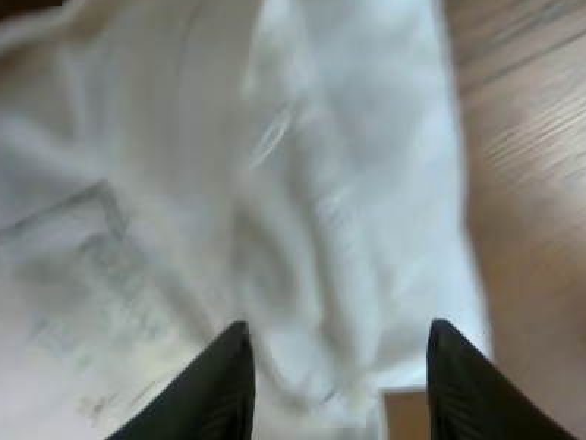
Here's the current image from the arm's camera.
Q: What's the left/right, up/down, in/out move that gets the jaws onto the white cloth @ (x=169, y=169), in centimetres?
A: Left 5.5 cm, up 0.8 cm, forward 6.6 cm.
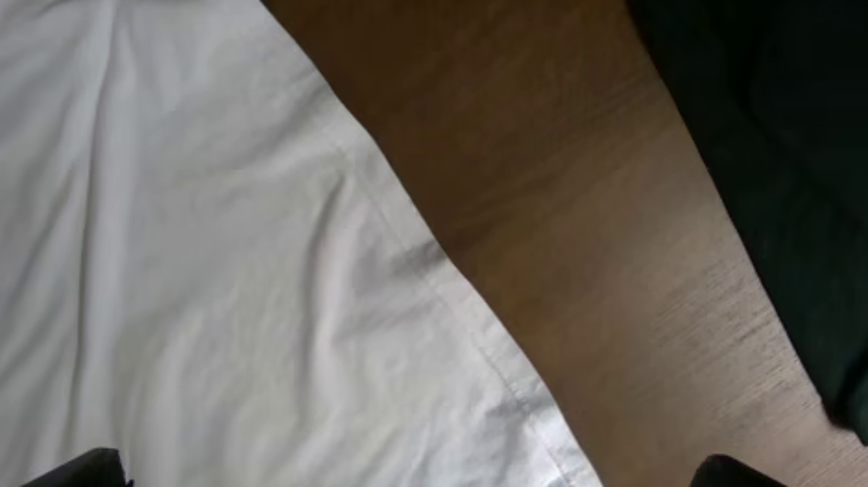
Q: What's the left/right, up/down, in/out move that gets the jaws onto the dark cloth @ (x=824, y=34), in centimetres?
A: Right 22.5 cm, up 5.1 cm, forward 27.4 cm.
